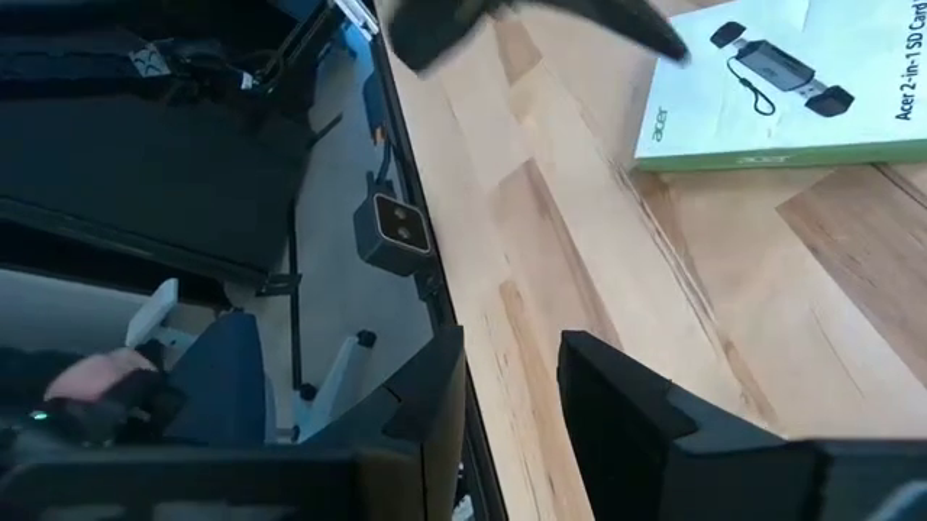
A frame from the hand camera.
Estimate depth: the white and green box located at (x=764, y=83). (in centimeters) 20.9
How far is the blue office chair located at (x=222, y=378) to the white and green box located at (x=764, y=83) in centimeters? 135.4
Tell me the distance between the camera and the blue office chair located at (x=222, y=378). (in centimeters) 123.5
